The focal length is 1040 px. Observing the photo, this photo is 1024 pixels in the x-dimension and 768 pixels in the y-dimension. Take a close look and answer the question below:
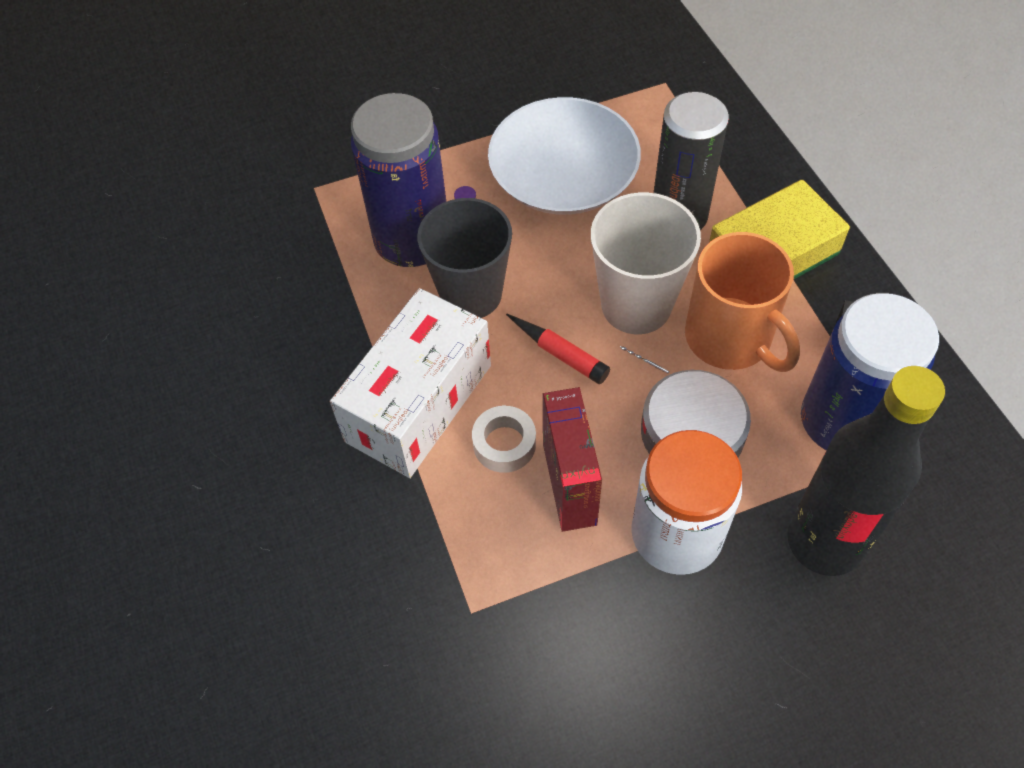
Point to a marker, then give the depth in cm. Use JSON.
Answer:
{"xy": [565, 351], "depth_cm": 87.9}

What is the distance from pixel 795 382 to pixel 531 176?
32.0 centimetres

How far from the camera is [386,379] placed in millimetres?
808

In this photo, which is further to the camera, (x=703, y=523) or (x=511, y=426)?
(x=511, y=426)

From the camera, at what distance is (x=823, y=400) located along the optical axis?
796 mm

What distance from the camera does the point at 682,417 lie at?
0.822 meters

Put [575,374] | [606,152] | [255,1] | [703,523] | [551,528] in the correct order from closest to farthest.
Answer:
1. [703,523]
2. [551,528]
3. [575,374]
4. [606,152]
5. [255,1]

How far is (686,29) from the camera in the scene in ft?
3.612

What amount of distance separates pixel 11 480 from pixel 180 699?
24.5cm

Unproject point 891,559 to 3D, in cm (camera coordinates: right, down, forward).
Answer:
(29.0, 13.4, 79.4)

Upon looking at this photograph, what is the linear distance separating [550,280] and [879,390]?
316mm

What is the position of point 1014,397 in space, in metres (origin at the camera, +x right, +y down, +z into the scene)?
(0.785, 0.021, 1.623)

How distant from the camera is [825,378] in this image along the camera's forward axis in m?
0.781

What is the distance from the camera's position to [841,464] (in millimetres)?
675

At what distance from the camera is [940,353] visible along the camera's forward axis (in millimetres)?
887

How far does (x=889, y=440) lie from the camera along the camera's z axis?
24.98 inches

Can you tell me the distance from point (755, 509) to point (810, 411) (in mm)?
90

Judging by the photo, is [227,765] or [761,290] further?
[761,290]
